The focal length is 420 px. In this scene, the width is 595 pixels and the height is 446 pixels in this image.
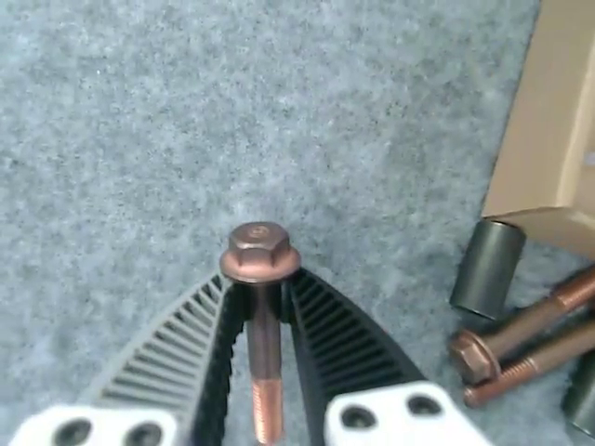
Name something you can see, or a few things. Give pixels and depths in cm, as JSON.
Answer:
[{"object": "sleeve", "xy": [583, 398], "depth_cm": 15.7}]

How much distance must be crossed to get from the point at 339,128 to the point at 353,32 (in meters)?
0.040

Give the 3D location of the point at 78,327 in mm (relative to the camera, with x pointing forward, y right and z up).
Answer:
(151, -78, -37)

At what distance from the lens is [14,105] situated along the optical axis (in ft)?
0.519

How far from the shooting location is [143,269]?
0.154 meters

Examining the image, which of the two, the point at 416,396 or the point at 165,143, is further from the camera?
the point at 165,143

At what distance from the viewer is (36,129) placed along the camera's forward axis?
0.158 m

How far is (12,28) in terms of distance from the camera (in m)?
0.160

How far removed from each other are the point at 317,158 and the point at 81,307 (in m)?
0.103

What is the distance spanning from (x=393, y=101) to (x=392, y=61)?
0.054 ft

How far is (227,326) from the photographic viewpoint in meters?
0.103

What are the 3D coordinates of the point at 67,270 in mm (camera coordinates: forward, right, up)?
(153, -83, -16)

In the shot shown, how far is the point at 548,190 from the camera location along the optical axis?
0.442 feet

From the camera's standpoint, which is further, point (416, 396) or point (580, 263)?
point (580, 263)

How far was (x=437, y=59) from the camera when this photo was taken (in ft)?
0.560

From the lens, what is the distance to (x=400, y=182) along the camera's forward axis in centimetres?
16.7

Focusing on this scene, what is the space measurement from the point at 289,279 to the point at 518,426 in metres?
0.117
